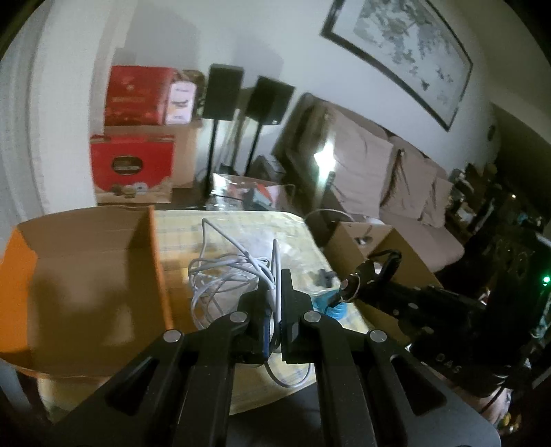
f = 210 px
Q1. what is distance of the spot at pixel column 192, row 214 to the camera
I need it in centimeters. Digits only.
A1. 45.7

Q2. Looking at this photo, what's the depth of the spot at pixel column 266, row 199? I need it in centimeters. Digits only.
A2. 87.6

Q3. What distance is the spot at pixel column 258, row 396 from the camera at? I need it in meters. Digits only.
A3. 0.214

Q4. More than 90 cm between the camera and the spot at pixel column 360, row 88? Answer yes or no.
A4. yes

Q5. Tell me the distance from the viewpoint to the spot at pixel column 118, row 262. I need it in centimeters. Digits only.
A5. 29.6

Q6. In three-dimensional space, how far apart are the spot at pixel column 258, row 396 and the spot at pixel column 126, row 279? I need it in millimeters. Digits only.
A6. 270

